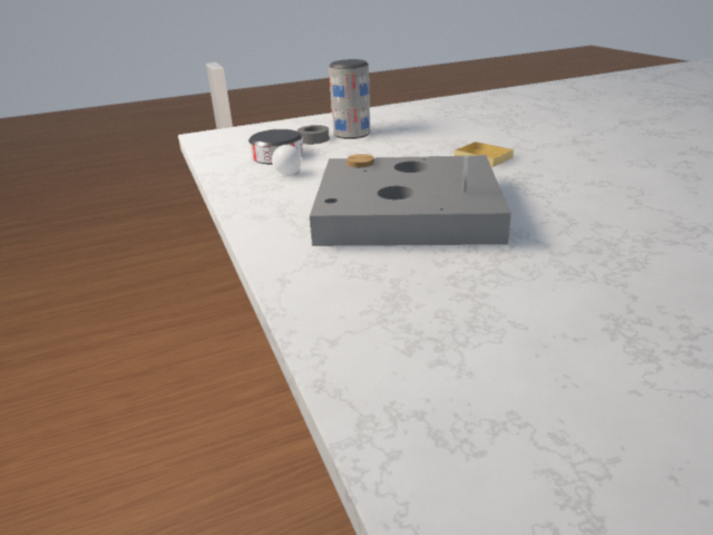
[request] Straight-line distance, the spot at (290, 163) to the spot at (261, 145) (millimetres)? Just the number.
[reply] 84
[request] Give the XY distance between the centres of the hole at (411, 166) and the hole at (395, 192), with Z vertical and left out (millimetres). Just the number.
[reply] 90
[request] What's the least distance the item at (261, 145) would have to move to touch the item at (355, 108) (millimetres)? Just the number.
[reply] 85
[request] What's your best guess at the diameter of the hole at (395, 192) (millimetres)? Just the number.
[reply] 43
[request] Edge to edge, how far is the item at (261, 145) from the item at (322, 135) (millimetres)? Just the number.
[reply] 30
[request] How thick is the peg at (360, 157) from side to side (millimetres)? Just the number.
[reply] 36
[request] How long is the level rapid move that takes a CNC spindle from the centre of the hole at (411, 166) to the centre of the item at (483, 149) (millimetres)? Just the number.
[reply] 177
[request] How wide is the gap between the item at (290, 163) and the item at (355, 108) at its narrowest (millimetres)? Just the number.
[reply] 159
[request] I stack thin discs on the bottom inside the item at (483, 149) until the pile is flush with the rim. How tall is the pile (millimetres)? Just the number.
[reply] 11
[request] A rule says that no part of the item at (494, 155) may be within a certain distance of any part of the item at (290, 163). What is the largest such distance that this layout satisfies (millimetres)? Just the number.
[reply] 231
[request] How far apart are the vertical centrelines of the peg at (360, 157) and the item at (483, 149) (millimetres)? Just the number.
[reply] 215
